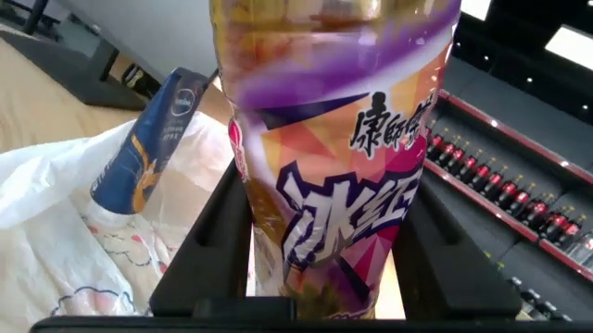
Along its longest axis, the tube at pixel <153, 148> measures 16.7cm.
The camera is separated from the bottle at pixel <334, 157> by 6.8cm.
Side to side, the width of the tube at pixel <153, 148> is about 4.8cm.
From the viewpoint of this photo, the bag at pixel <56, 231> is 27.7cm away.
